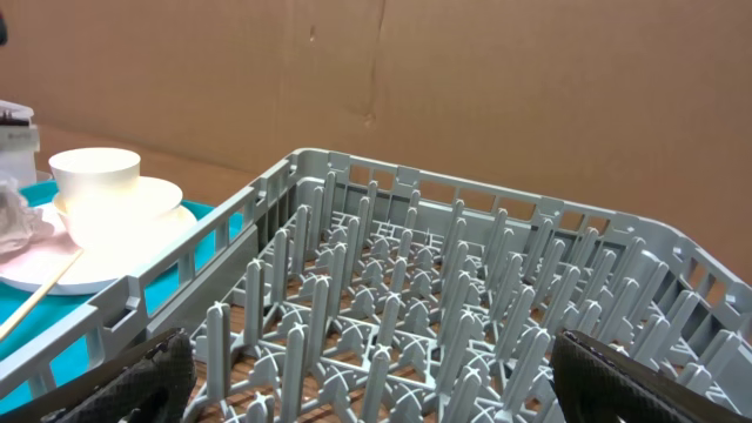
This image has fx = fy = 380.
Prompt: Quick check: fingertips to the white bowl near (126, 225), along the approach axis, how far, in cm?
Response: 26.1

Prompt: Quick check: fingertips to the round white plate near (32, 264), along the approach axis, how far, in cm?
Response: 21.3

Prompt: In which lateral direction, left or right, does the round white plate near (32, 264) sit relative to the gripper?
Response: left

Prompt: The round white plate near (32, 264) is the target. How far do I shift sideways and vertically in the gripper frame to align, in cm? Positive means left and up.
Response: [30.6, -11.4]

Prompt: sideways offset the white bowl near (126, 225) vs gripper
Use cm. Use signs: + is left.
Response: 24.5

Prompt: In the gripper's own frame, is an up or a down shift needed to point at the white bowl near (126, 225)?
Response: down

